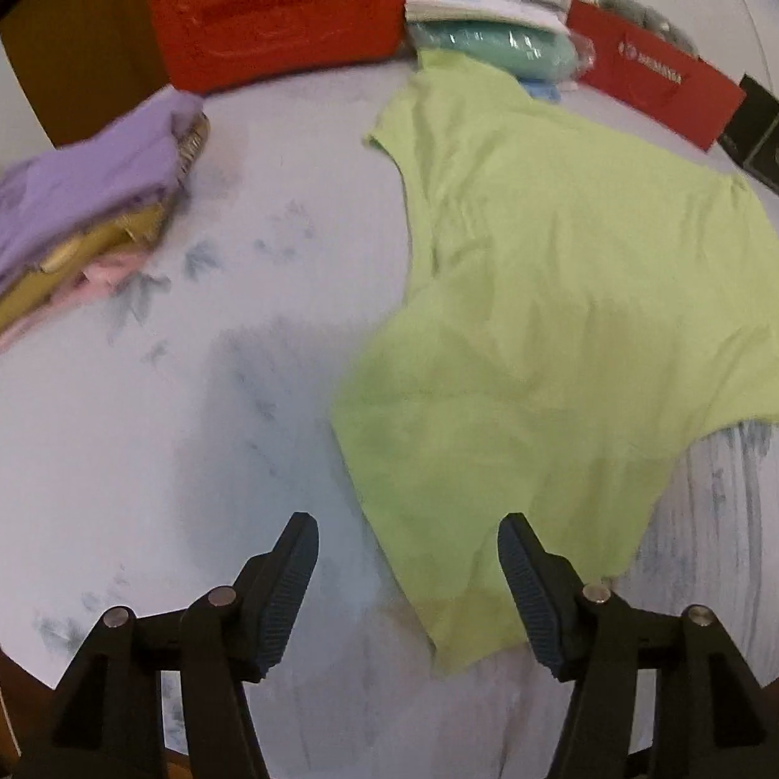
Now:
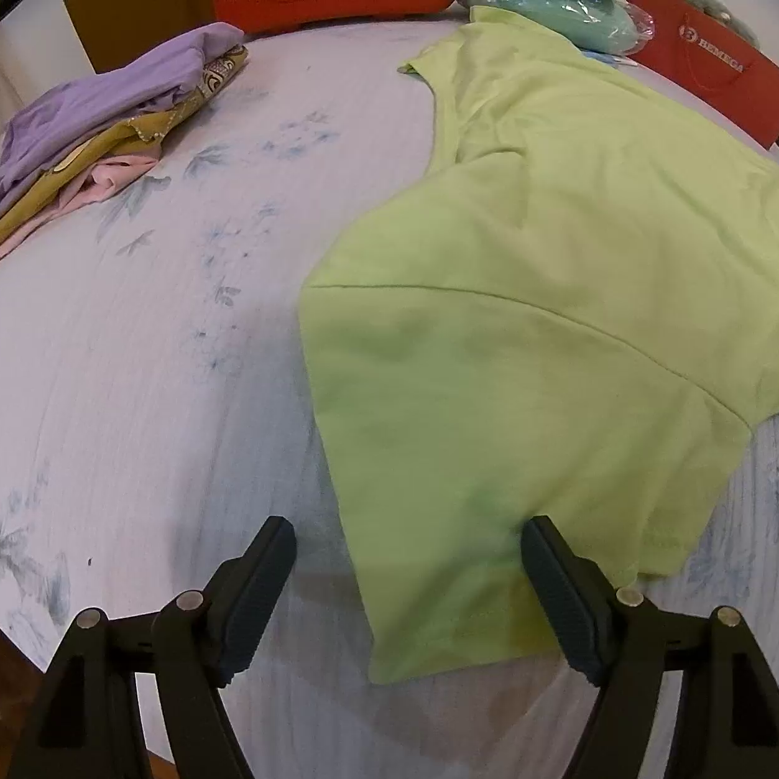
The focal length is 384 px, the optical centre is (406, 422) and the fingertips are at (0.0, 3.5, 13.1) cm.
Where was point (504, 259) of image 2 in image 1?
[485, 367]
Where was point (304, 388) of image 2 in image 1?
[347, 487]
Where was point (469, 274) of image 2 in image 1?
[456, 381]
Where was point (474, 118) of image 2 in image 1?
[442, 205]
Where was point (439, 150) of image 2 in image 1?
[416, 249]
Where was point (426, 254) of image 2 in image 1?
[423, 371]
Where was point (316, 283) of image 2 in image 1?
[343, 406]
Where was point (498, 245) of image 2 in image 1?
[477, 354]
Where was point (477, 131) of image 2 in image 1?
[446, 222]
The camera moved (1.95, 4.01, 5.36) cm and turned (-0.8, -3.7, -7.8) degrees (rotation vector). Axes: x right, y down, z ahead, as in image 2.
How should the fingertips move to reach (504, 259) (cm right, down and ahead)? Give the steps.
Same point in image 1: (485, 367)
Lens distortion: too large to triangulate
Estimated depth: about 13.9 cm
Right of the camera: about 3.9 cm
Down from the camera: about -6.5 cm
From the fingertips = (right, down, depth) - fingertips = (3.9, -6.5, 13.9) - (0.0, 3.5, 13.1) = (3.9, -10.0, 0.8) cm
Would the fingertips close on that exact spot? no
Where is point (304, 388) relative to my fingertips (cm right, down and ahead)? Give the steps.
Same point in image 1: (347, 487)
Lens distortion: small
Corrected for the turn = (347, 487) rotated by (0.8, 3.7, 7.8) degrees = (364, 474)
Disparity in y = 474 - 388 = 86 px
Pixels from centre = 474 - 422 = 52 px
Depth = (focal length * move down - pixels from centre * move ahead) / disparity = (384 * 4.01 - 52 * 5.36) / 86 = (1539.84 - 278.72) / 86 = 1261.12 / 86 = 14.7 cm
Right of the camera = (x - centre x) * depth / focal length = (304 - 406) * 14.7 / 384 = -3.9 cm
Down from the camera = (y - centre y) * depth / focal length = (388 - 422) * 14.7 / 384 = -1.3 cm
From the fingertips = (right, down, depth) - fingertips = (-3.9, -1.3, 14.7) - (0.0, 3.5, 13.1) = (-3.9, -4.8, 1.6) cm
Would the fingertips close on that exact spot? no
